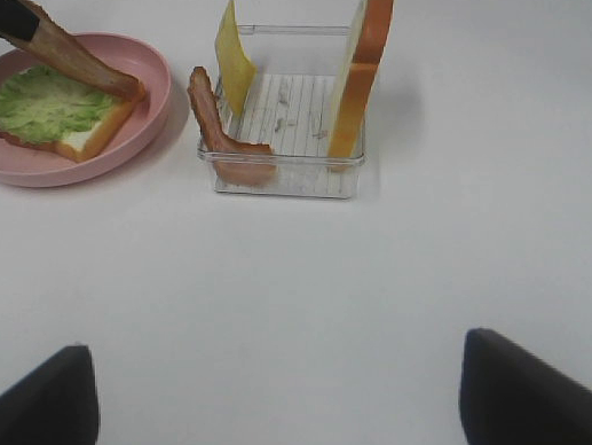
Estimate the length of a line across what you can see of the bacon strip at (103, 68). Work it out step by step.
Physical span ≈ 11.6 cm
Endpoints: (35, 30), (145, 93)
Span in pixels = √((145 − 35)² + (93 − 30)²) = 127 px
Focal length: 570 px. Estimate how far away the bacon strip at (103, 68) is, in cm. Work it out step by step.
Distance = focal length × physical span / span in pixels = 570 × 11.6 / 127 = 52.1 cm
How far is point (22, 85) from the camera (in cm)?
55.3
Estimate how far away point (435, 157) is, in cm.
50.3
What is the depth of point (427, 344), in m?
0.387
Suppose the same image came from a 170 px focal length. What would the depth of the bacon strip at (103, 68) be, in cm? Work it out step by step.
Distance = focal length × physical span / span in pixels = 170 × 11.6 / 127 = 15.5 cm
